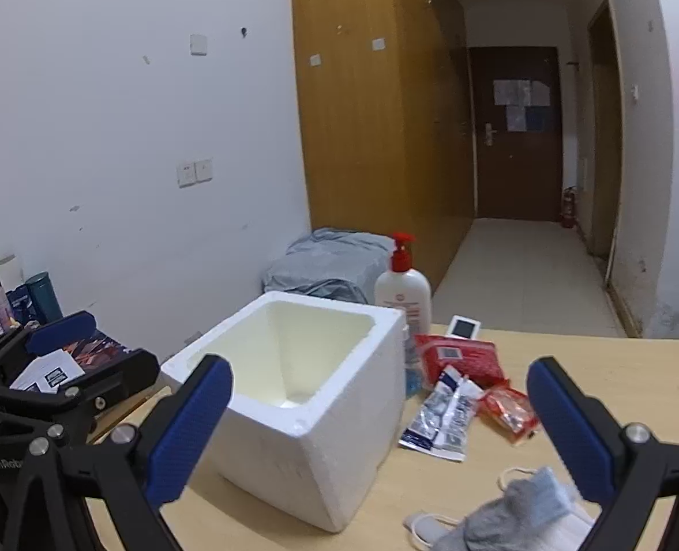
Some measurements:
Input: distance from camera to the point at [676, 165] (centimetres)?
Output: 90.9 centimetres
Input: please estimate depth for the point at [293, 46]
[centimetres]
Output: 163.2 centimetres
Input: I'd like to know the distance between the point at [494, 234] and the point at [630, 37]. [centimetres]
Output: 244.6 centimetres
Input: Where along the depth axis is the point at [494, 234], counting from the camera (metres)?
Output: 3.365 metres
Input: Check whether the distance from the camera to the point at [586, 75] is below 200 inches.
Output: yes
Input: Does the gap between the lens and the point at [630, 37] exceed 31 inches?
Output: yes
